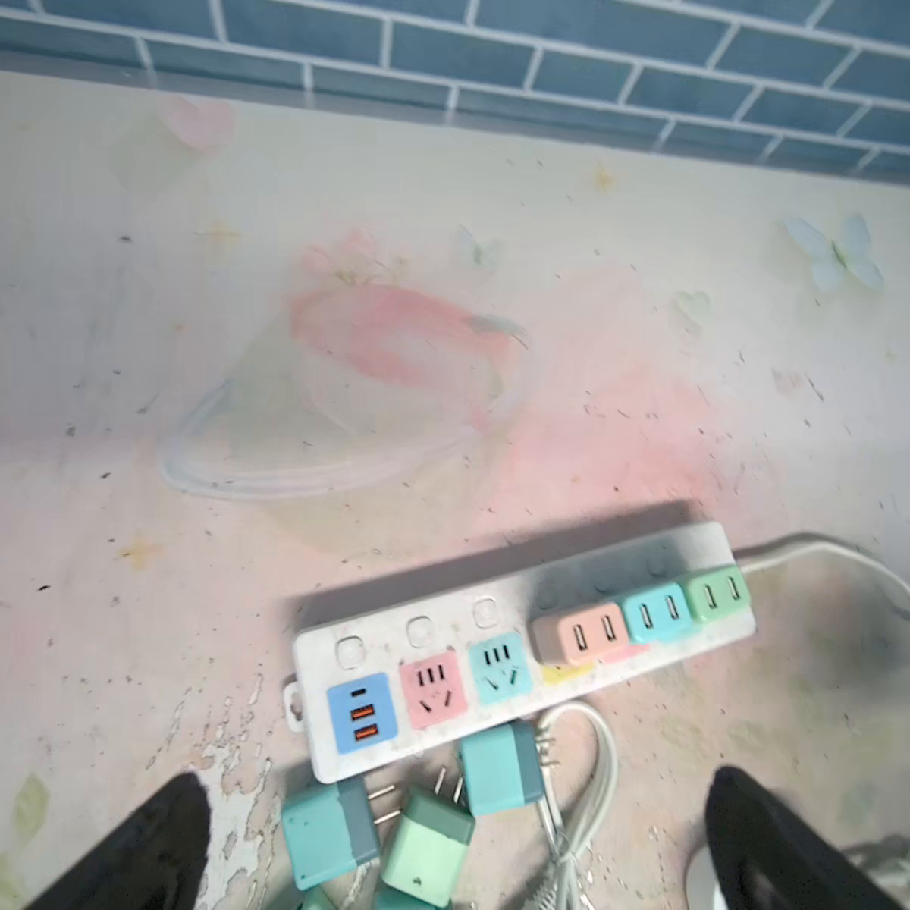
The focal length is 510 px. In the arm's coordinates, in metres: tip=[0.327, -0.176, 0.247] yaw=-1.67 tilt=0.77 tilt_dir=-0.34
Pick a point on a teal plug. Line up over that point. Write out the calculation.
Teal plug: pixel (500, 769)
Spot straight below the gripper: (361, 699)
Gap right in the picture: about 0.083 m
Gap up in the picture: about -0.038 m
Picture right, in the arm's axes = (cos(yaw), sin(yaw)) = (cos(-1.67), sin(-1.67)) = (-0.099, -0.995)
Picture up, in the arm's axes = (-sin(yaw), cos(yaw)) = (0.995, -0.099)
Move = gap right * picture right + gap up * picture up = 0.083 * (-0.099, -0.995) + (-0.038) * (0.995, -0.099) = (-0.046, -0.079) m
New position = tip + move = (0.327, -0.176) + (-0.046, -0.079) = (0.281, -0.255) m
Length of the move = sqrt((-0.046)^2 + (-0.079)^2) = 0.091 m
Lined up before the move (within 0.02 m)? 0.091 >= 0.02, so no
